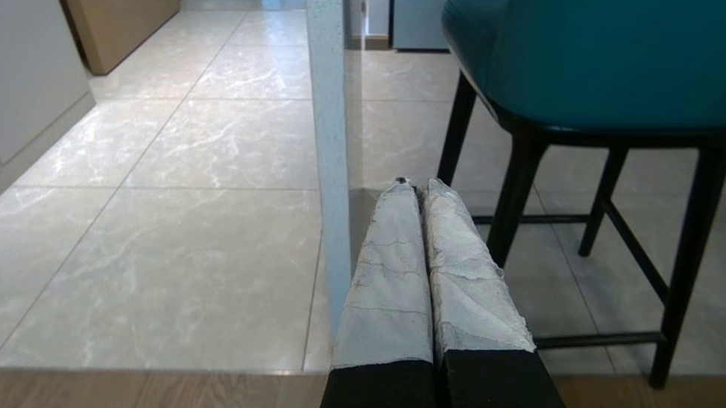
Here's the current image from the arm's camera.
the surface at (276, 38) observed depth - 2.40 m.
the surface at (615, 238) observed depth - 1.21 m.
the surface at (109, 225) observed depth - 1.24 m.
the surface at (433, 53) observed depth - 2.24 m.
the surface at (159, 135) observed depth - 1.62 m.
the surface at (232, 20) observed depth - 2.63 m.
